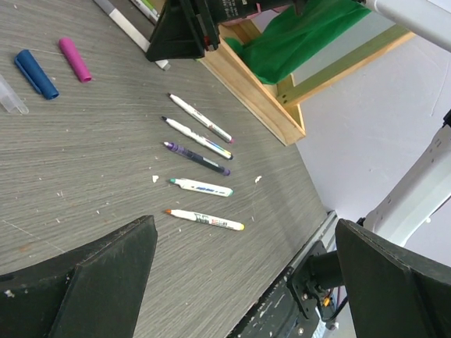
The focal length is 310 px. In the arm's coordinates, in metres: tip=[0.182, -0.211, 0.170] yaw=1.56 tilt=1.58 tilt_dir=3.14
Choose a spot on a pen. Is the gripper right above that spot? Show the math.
Pen: pixel (175, 99)
Where the gripper would land: (72, 296)
Gap right in the image ~ 0.030 m
Gap up in the image ~ 0.275 m
Image right, in the arm's axes = (cos(yaw), sin(yaw)) = (cos(1.56), sin(1.56)) = (0.011, 1.000)
Image up, in the arm's axes = (-sin(yaw), cos(yaw)) = (-1.000, 0.011)
Move = gap right * image right + gap up * image up = 0.030 * (0.011, 1.000) + 0.275 * (-1.000, 0.011) = (-0.275, 0.033) m
Target = tip + move = (0.182, -0.211) + (-0.275, 0.033) = (-0.093, -0.178) m
Distance to move = sqrt((-0.275)**2 + 0.033**2) = 0.277 m
Lined up (within 0.02 m)? 0.277 >= 0.02, so no
